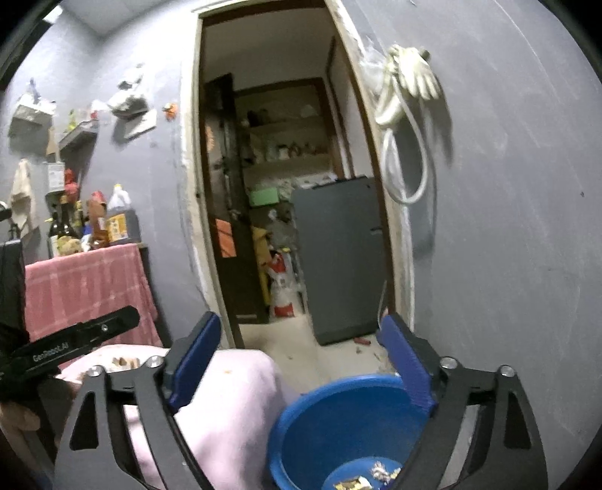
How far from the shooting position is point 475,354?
496 mm

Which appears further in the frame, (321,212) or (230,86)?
(230,86)

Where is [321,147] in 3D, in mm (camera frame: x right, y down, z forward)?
(205, -944, 1952)

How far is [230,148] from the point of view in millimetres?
1538

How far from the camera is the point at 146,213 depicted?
29.30 inches

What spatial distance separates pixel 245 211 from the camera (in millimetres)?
1617

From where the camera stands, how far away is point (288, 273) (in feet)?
5.639

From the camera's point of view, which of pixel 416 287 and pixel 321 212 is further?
pixel 321 212

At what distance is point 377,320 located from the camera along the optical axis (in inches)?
47.27

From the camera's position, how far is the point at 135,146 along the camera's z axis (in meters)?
0.706

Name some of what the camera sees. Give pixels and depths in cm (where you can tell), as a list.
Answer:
- grey cabinet [339, 256]: 114.9 cm
- open doorway [286, 189]
- blue bucket [339, 418]: 35.9 cm

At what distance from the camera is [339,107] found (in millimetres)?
1685

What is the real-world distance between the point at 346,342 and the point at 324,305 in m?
0.272

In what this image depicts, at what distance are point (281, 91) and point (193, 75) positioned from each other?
1459 millimetres

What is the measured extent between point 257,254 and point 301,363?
34.70 inches

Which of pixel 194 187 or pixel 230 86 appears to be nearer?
pixel 194 187

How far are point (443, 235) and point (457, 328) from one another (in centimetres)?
32.0

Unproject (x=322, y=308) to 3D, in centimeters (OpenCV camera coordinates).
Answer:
(12.4, 29.8, 118.6)
